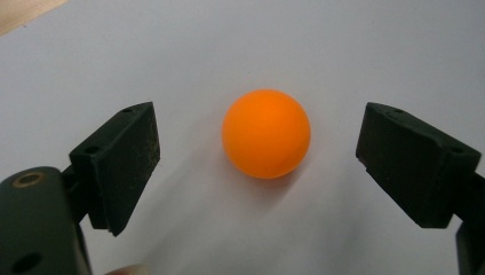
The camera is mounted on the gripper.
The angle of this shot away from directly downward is 24°.
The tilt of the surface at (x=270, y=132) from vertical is 62°.
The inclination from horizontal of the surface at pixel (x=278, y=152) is 50°.
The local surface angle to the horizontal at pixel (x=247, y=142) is 44°.
